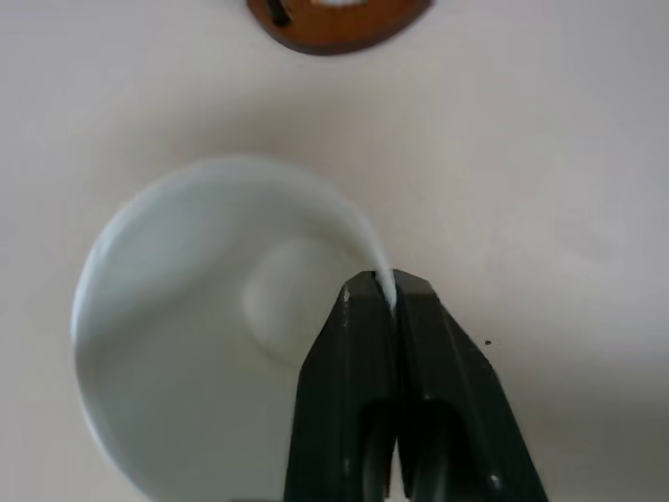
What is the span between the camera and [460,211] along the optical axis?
171 millimetres

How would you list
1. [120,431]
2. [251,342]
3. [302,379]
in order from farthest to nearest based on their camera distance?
[251,342], [120,431], [302,379]

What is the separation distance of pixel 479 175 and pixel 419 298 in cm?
11.2

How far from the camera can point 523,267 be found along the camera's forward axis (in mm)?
164

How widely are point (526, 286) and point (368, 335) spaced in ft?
0.392

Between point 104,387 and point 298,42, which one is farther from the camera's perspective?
point 298,42

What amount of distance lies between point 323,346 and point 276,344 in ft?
0.277

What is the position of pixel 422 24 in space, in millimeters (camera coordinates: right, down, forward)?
(38, -100, 179)

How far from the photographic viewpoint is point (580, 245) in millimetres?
160

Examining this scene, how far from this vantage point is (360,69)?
0.601 ft

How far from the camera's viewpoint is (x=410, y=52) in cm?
17.9

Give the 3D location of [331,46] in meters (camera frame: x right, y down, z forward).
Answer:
(-0.001, -0.091, 0.182)

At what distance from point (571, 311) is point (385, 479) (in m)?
0.128

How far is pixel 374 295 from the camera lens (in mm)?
77

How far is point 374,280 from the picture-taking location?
0.082 m

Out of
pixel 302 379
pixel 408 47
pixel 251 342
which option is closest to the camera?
pixel 302 379

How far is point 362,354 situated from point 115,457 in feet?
0.192

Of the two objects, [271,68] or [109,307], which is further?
[271,68]

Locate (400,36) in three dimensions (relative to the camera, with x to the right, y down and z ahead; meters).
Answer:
(0.029, -0.096, 0.180)

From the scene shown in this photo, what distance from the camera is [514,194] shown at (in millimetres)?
166

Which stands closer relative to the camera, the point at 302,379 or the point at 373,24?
the point at 302,379

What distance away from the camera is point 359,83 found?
183 millimetres

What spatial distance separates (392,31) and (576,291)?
0.131 meters
